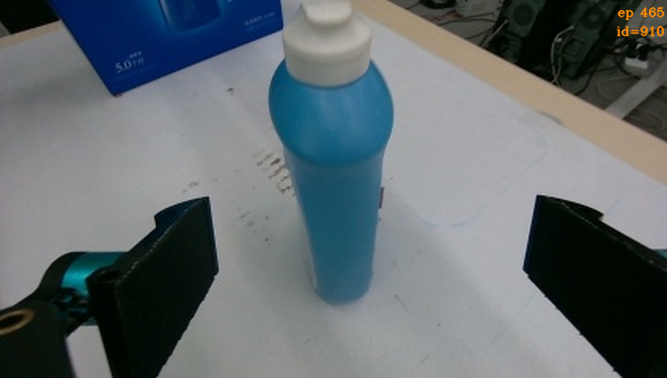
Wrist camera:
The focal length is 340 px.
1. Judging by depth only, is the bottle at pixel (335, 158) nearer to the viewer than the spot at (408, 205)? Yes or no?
yes
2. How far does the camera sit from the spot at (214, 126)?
~14.7 inches
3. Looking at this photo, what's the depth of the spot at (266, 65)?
~17.5 inches
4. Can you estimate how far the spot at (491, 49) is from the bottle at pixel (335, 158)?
~69.5 inches
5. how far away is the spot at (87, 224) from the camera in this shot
~11.9 inches
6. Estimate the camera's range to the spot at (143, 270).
~2.6 inches
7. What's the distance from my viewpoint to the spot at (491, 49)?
~62.8 inches
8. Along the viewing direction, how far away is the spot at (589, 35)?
~56.4 inches
